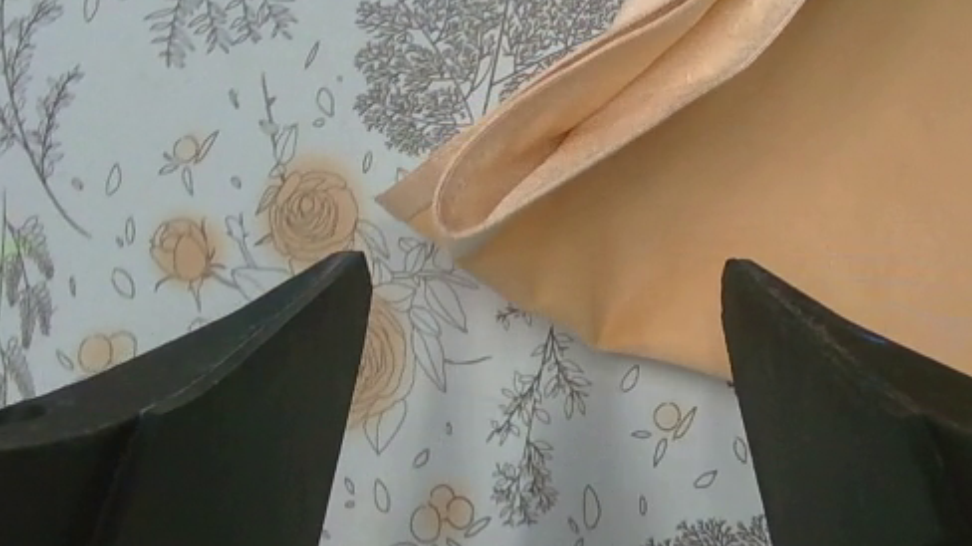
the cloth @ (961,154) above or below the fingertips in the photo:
above
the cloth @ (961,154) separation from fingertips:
13.3 cm
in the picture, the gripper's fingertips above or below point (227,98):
below
